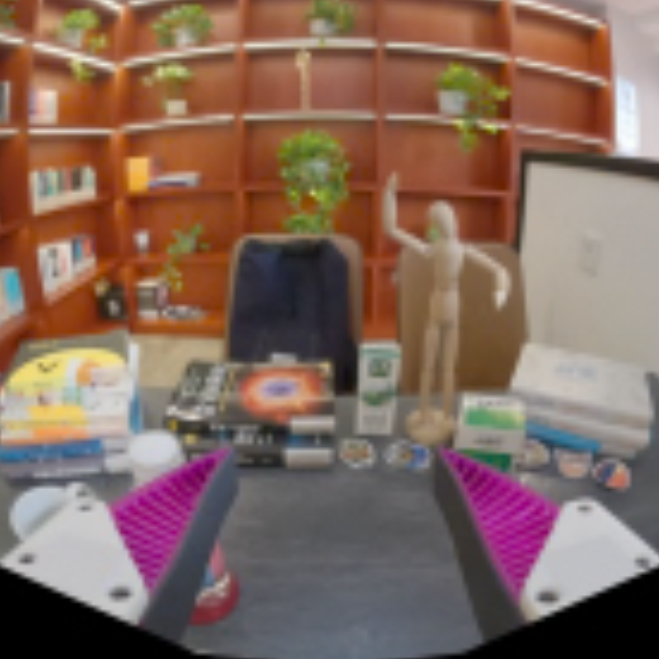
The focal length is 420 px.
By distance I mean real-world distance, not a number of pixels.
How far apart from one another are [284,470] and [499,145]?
96.03 inches

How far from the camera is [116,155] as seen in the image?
2.151 meters

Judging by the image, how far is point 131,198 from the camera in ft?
7.947

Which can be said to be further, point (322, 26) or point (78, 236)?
point (78, 236)

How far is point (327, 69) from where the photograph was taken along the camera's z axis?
2101mm

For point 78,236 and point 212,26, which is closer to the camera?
point 212,26

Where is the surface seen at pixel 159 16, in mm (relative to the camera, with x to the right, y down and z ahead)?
(-1101, -1954, 1921)

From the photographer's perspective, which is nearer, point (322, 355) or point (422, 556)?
point (422, 556)

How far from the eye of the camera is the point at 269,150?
2311 millimetres

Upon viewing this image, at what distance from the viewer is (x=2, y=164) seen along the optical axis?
1334 mm

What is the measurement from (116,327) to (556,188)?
8.603 ft

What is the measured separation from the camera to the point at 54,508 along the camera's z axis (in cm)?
31.5

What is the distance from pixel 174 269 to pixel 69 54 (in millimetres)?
1494

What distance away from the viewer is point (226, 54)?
206.1cm

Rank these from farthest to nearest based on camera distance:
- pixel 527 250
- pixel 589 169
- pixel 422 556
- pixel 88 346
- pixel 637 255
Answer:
pixel 527 250, pixel 589 169, pixel 637 255, pixel 88 346, pixel 422 556

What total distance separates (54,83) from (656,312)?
280.5cm

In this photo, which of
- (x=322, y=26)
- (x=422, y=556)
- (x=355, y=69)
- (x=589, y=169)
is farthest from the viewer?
(x=355, y=69)

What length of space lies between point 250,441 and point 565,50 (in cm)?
291.9

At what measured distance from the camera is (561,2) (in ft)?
5.578

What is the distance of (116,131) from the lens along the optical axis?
2084mm

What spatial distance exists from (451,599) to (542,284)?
1139 mm

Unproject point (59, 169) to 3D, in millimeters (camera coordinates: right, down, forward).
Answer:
(-1477, -828, 1791)

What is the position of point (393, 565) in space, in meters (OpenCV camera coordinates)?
(0.065, 0.246, 0.377)
